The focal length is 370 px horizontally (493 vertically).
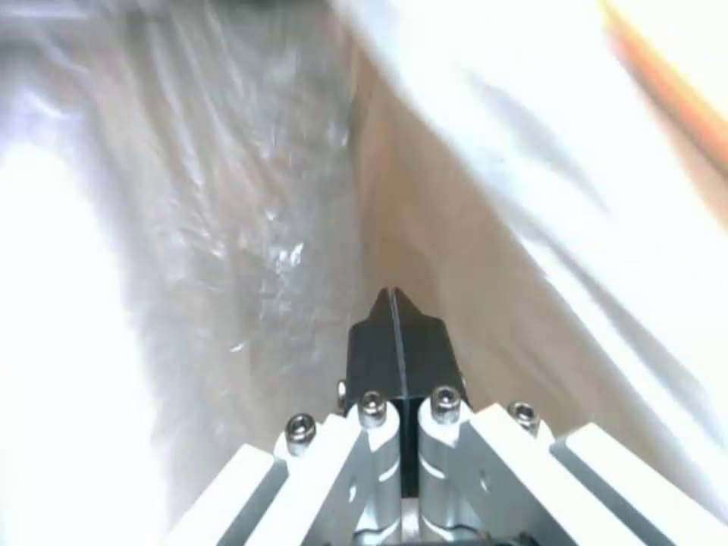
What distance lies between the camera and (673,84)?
0.195 metres

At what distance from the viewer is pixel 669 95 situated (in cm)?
19.8

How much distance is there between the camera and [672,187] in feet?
0.670

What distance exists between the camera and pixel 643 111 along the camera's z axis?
21.2 cm

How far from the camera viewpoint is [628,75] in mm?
216

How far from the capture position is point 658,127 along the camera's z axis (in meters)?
0.207

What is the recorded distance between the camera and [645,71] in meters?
0.206
